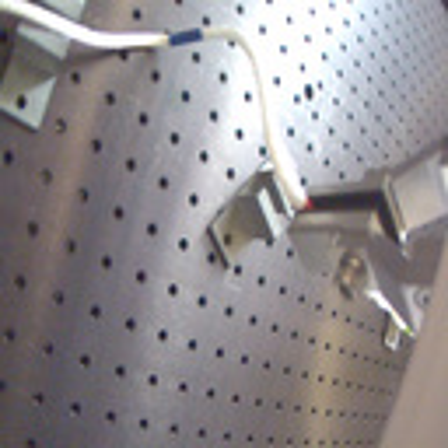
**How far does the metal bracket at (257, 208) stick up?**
Its top is 1.1 inches up.

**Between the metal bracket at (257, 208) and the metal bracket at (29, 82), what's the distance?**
They're about 6.3 inches apart.

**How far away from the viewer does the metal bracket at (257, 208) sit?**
Depth: 10.1 inches.

